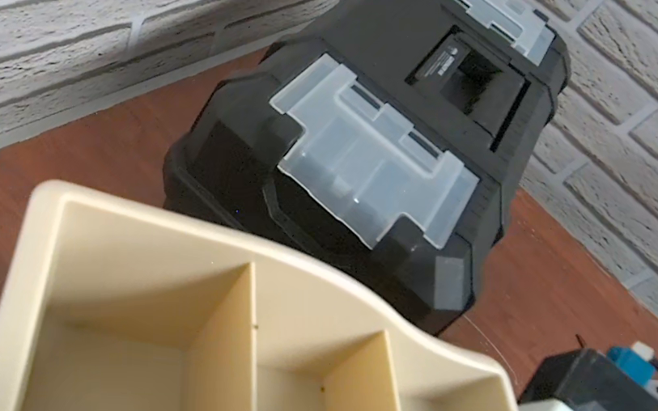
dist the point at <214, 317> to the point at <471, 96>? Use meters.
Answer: roughly 0.361m
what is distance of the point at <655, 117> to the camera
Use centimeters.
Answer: roughly 72.6cm
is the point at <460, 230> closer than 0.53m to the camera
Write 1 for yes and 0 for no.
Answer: 1
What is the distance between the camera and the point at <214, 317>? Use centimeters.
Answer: roughly 16.2cm
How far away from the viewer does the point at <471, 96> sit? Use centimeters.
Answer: roughly 47.4cm
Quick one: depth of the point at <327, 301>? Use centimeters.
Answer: roughly 16.6cm
